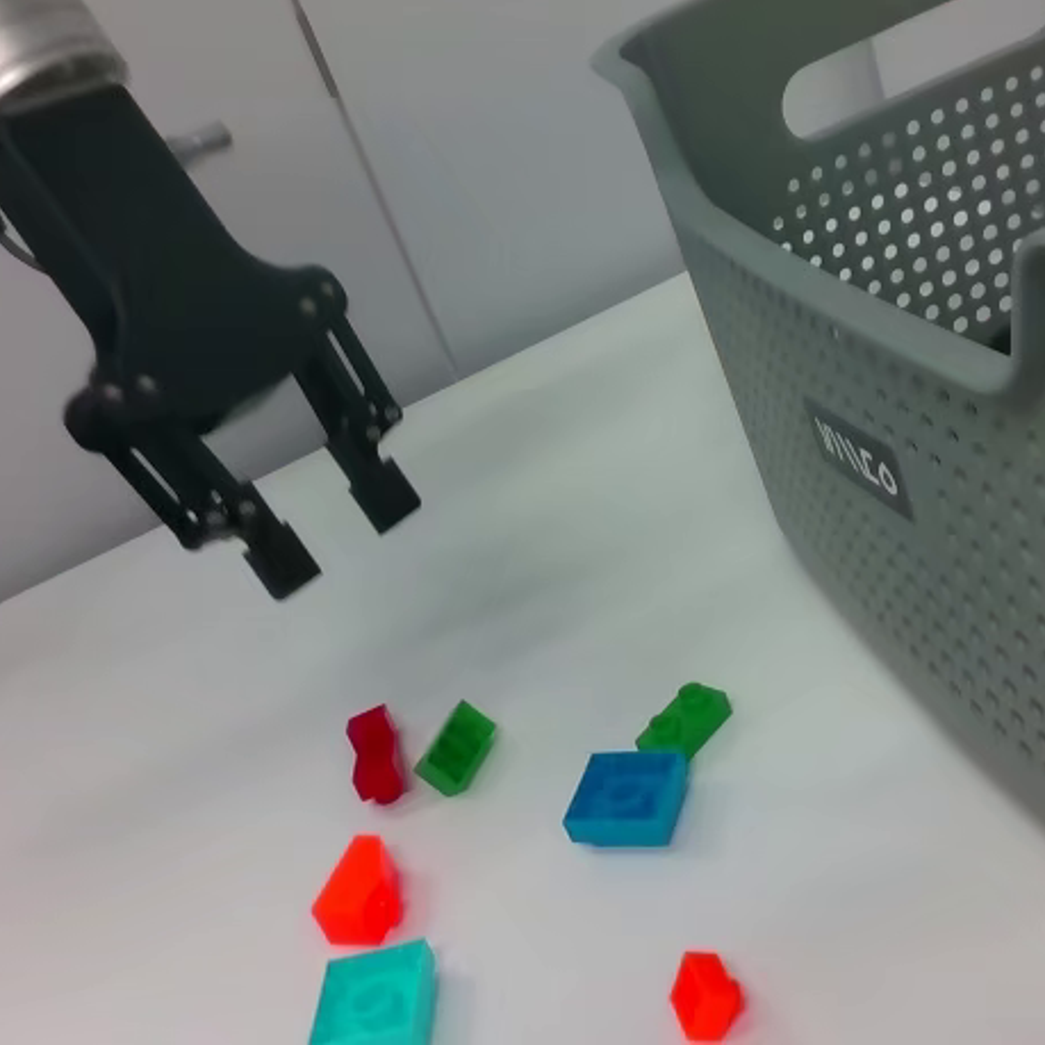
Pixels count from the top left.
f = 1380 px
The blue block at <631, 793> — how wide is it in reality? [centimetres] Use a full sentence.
The blue block at <631, 793> measures 3.5 cm across.
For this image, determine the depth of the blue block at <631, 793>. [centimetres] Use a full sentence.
The blue block at <631, 793> lies at roughly 42.5 cm from the camera.
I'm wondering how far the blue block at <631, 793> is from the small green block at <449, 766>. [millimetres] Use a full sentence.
Going straight from the small green block at <449, 766> to the blue block at <631, 793> covers 79 mm.
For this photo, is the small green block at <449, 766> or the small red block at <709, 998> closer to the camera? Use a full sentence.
Comparing how far the small green block at <449, 766> and the small red block at <709, 998> are from the camera, the nearer is the small red block.
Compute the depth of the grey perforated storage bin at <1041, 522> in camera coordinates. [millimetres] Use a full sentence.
Looking through the camera, the grey perforated storage bin at <1041, 522> is about 281 mm away.
